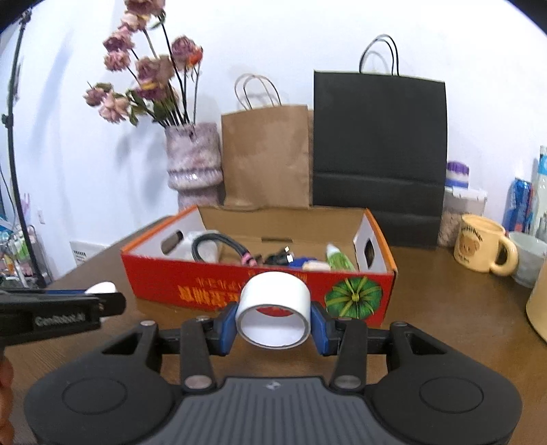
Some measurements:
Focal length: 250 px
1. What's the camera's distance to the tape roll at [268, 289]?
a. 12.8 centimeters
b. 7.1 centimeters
a. 12.8 centimeters
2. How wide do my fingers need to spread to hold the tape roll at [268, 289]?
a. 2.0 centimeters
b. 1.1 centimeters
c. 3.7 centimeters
c. 3.7 centimeters
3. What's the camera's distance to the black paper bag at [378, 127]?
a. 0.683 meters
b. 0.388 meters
b. 0.388 meters
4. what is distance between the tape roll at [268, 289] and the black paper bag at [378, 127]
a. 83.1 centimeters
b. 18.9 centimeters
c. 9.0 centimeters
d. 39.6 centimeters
d. 39.6 centimeters
